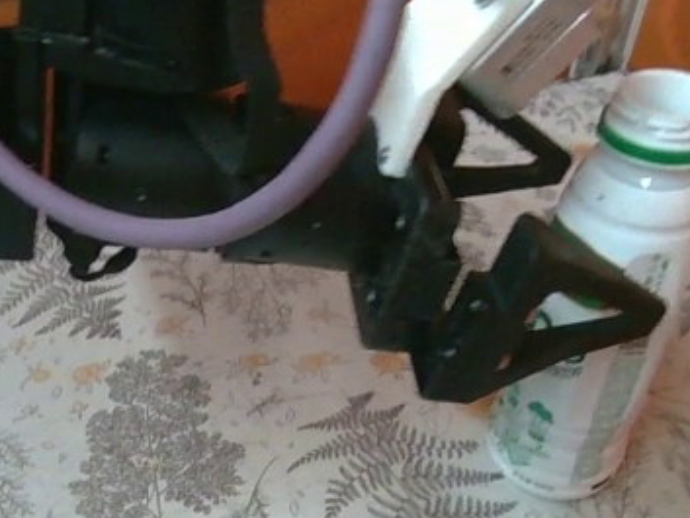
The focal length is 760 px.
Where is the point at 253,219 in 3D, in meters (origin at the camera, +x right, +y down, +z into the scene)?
(-0.023, -0.009, 0.188)

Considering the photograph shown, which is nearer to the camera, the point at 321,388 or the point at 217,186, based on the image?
the point at 217,186

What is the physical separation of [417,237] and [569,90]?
0.52 m

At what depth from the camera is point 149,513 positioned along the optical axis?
35.7 cm

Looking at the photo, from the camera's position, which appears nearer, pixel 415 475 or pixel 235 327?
pixel 415 475

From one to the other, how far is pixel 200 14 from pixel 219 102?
35mm

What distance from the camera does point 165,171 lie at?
23.9 cm

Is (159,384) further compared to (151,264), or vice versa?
(151,264)

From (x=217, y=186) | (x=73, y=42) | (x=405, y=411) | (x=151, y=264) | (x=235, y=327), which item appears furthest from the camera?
(x=151, y=264)

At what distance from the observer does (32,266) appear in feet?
1.66

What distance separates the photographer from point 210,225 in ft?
0.63

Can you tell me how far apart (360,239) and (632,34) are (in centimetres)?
61.7

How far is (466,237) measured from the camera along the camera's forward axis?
542 mm

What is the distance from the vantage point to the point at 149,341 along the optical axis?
1.483ft

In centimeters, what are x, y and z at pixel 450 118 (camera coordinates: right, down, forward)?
(3.6, -4.8, 27.7)

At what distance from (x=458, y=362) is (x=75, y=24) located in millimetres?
155

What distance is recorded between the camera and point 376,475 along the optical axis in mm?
381

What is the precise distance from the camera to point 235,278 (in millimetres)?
501

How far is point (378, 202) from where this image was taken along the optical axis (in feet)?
0.84

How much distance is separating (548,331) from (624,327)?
27 mm

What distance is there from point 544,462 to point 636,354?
7.5cm

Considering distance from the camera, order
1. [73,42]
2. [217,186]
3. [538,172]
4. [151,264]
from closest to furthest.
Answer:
[73,42] < [217,186] < [538,172] < [151,264]

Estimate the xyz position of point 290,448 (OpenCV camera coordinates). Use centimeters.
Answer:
(-2.9, 10.0, 39.3)
